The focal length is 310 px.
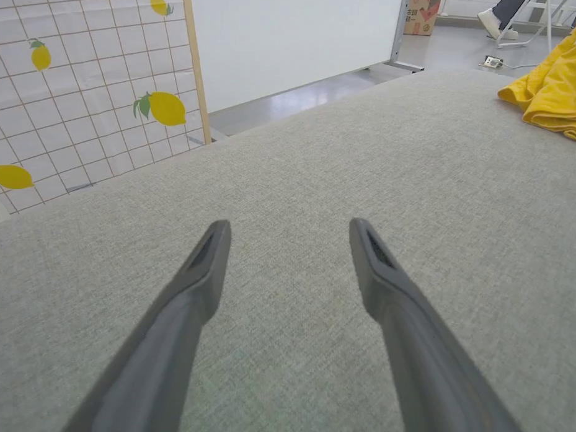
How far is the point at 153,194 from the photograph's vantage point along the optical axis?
0.682 feet

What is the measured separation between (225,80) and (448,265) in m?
0.96

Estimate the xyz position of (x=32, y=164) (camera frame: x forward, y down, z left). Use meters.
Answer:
(0.565, -0.102, 0.505)

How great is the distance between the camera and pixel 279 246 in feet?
0.55

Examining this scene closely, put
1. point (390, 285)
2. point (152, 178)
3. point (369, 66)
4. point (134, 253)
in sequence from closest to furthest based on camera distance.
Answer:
point (390, 285)
point (134, 253)
point (152, 178)
point (369, 66)

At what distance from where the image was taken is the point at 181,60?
66.0 centimetres

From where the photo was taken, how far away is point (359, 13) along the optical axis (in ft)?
3.92

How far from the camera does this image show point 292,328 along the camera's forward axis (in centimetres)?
13.1

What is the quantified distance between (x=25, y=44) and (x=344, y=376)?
67.4cm

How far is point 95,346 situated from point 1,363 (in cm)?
3.8

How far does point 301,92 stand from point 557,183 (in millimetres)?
1144

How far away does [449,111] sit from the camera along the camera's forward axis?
33.1 centimetres

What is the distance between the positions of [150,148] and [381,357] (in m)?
0.74

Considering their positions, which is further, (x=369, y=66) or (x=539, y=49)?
(x=539, y=49)

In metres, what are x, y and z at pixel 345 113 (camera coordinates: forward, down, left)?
(0.321, -0.110, -0.061)

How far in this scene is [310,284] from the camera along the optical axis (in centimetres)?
14.9

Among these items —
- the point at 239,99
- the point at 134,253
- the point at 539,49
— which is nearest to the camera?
the point at 134,253

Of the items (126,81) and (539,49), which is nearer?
(126,81)

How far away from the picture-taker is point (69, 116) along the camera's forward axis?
1.860 feet

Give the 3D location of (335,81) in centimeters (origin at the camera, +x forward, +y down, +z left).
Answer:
(134.9, -60.8, -21.5)

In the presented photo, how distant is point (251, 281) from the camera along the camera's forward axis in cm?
14.9

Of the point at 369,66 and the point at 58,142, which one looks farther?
the point at 369,66
